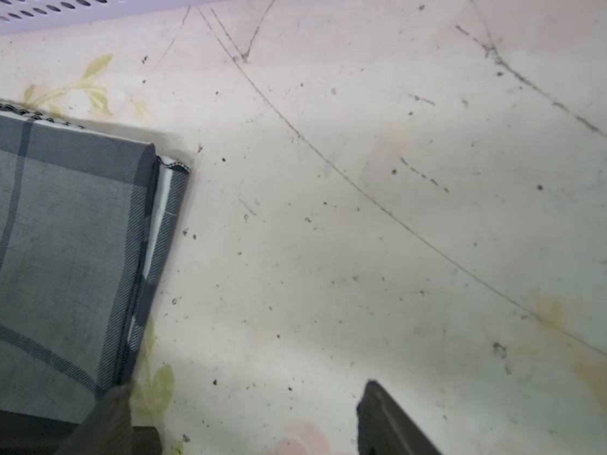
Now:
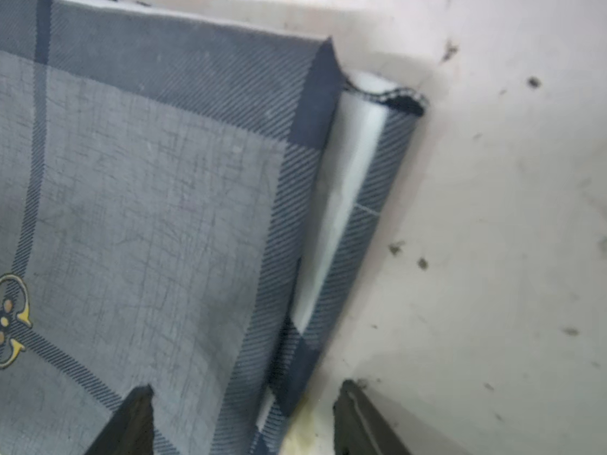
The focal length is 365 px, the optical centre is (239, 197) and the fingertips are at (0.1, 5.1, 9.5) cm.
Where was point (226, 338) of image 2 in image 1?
[111, 291]
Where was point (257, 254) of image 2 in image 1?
[124, 238]
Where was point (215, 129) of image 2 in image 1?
[106, 182]
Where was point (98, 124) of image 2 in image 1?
[51, 187]
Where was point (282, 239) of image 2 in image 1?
[133, 228]
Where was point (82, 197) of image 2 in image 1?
[38, 231]
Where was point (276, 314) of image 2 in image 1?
[132, 267]
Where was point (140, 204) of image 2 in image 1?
[72, 228]
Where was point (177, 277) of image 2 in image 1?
[89, 265]
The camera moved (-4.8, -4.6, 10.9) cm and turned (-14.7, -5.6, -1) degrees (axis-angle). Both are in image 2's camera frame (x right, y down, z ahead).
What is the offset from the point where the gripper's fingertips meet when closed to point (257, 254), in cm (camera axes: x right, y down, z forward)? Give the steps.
In image 1: (124, 238)
Lens distortion: small
Without the rotation = (124, 238) rotated by (14.7, 5.6, 1) degrees = (162, 142)
Shift in y = 142 - 254 = -112 px
Pixels from centre = 142 - 197 = -55 px
Depth = (focal length * move down - pixels from centre * move ahead) / shift = (365 * (-4.6) - (-55) * 10.9) / (-112) = (-1679 - (-599.5)) / (-112) = -1079.5 / (-112) = 9.6 cm
Right of the camera = (x - centre x) * depth / focal length = (257 - 239) * 9.6 / 365 = 0.5 cm
Down from the camera = (y - centre y) * depth / focal length = (254 - 197) * 9.6 / 365 = 1.5 cm
Offset = (right, down, depth) - fingertips = (0.5, 1.5, 9.6) - (0.1, 5.1, 9.5) = (0.4, -3.6, 0.1) cm
Between the fingers? no
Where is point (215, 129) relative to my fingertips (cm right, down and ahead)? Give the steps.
In image 1: (106, 182)
Lens distortion: small
Without the rotation = (106, 182) rotated by (14.7, 5.6, 1) degrees = (141, 85)
Shift in x = 141 - 215 = -74 px
Pixels from centre = 141 - 239 = -98 px
Depth = (focal length * move right - pixels from centre * move ahead) / shift = (365 * (-4.8) - (-98) * 10.9) / (-74) = (-1752 - (-1068.2)) / (-74) = -683.8 / (-74) = 9.2 cm
Right of the camera = (x - centre x) * depth / focal length = (215 - 239) * 9.2 / 365 = -0.6 cm
Down from the camera = (y - centre y) * depth / focal length = (129 - 197) * 9.2 / 365 = -1.7 cm
Offset = (right, down, depth) - fingertips = (-0.6, -1.7, 9.2) - (0.1, 5.1, 9.5) = (-0.7, -6.8, -0.3) cm
Between the fingers? no
